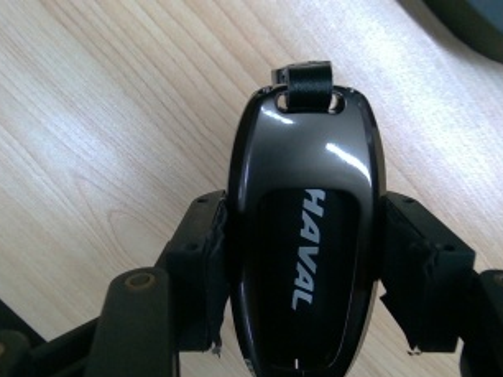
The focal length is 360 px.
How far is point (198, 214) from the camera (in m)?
0.090
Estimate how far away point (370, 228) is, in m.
0.090
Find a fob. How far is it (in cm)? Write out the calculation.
Location: (306, 185)
Opposite edges: (229, 221), (374, 233)
Span in the image = √((374 - 229)² + (233 - 221)²) = 145 px
True span ≈ 3.7 cm
Depth = focal length · true span / span in the image = 360 · 3.7 / 145 = 9.2 cm
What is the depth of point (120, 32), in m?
0.184
